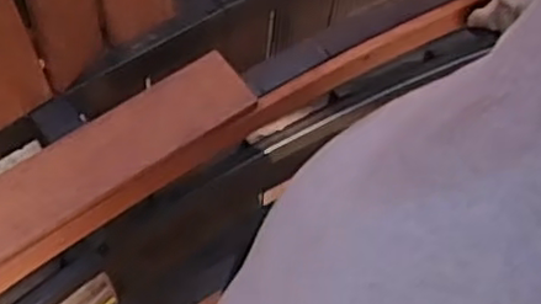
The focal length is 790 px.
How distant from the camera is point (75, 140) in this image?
0.64 metres

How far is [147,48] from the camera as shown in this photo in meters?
0.71

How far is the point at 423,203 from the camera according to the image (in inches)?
10.00

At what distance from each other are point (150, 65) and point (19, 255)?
219 millimetres

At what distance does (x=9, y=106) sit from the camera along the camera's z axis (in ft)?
2.10

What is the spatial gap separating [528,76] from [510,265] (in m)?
0.08

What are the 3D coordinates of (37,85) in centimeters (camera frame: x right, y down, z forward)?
(-19.3, -5.6, 64.7)

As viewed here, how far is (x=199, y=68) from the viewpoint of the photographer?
682 millimetres

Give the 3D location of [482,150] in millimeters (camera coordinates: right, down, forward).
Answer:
(63, 0, 253)

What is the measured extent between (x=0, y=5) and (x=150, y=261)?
451mm

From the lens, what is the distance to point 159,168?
64.8 centimetres

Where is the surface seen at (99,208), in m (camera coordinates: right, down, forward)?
(-0.139, 0.046, 0.633)

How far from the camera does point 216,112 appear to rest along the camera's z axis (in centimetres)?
66.8

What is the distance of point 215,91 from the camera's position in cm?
67.5

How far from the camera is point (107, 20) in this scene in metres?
0.69
